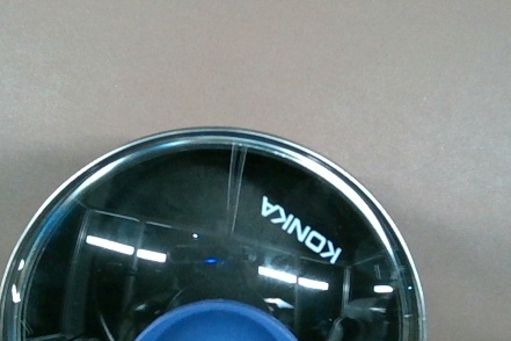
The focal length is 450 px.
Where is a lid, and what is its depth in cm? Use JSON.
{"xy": [187, 217], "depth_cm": 18.4}
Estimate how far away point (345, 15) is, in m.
0.246
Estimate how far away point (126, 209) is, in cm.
18.4
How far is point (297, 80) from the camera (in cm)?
25.0
